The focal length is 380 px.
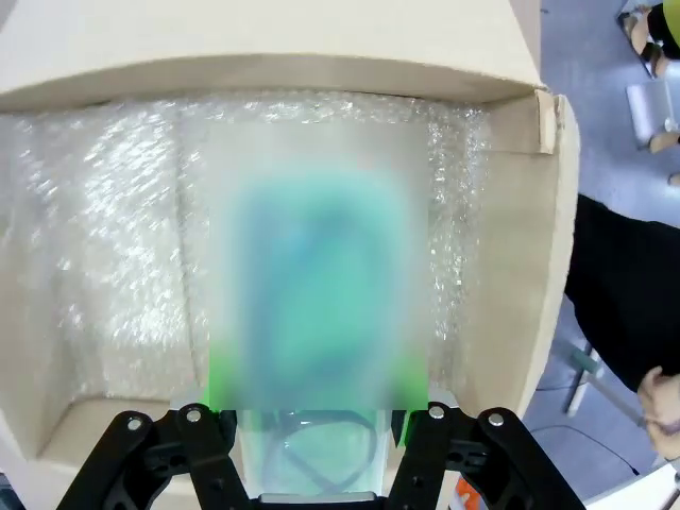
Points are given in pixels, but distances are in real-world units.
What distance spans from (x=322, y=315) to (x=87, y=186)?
23.9 centimetres

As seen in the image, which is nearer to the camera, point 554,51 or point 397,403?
point 397,403

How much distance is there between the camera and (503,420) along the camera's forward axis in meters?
0.10

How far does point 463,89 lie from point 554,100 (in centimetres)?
5.9

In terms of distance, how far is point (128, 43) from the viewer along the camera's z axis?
14.8 centimetres

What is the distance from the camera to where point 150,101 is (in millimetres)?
222

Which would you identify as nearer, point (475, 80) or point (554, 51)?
point (475, 80)

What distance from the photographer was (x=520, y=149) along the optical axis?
22.4 cm

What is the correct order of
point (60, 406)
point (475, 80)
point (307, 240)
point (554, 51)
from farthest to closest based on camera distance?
point (554, 51), point (60, 406), point (475, 80), point (307, 240)

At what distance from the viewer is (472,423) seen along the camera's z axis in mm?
99

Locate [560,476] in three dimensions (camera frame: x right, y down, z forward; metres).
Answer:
(0.053, 0.051, 0.072)

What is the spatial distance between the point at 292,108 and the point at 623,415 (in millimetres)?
2524

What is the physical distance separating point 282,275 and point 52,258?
0.25 m

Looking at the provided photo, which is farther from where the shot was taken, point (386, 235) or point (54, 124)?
point (54, 124)

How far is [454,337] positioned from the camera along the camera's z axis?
1.008ft

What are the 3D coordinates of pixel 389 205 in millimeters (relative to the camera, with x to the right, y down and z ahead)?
(14, -17, 112)

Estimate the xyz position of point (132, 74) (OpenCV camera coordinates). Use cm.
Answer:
(-11.1, -10.0, 16.7)

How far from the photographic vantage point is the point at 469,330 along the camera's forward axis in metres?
0.30

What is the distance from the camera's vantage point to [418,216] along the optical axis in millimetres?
277

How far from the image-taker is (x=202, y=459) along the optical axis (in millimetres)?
80

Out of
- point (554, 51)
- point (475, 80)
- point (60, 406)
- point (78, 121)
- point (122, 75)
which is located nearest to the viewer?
point (122, 75)

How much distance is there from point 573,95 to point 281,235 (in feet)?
5.08

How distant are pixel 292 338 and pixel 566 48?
1595 mm
